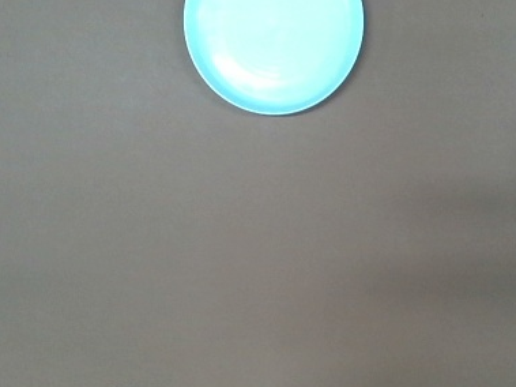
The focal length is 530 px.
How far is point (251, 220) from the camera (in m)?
0.594
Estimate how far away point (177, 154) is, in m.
0.583
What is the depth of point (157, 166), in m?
0.586
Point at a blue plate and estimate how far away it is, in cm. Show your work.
Position in the image: (274, 7)
Edge pixels: (184, 21), (362, 21)
Span in the image = 362 − 184 = 178 px
True span ≈ 18.5 cm
Distance = focal length × true span ÷ span in the image = 530 × 18.5 ÷ 178 = 55.1 cm
